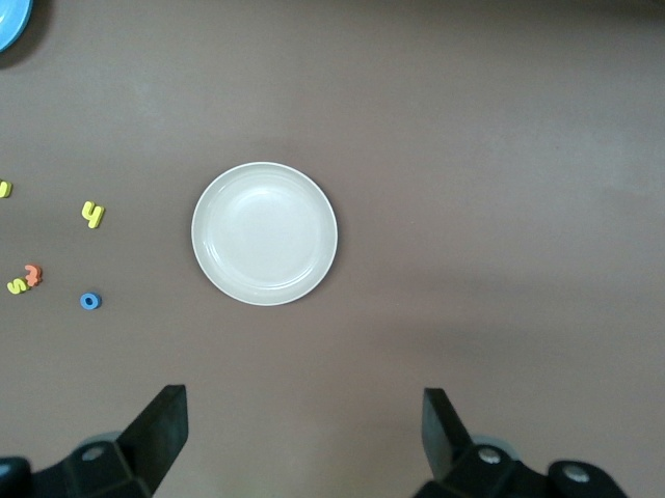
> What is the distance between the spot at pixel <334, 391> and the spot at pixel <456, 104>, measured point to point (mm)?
456
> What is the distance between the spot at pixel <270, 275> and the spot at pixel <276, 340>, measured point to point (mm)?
102
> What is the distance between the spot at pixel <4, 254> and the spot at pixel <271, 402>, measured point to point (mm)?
444
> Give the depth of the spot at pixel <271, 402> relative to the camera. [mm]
621
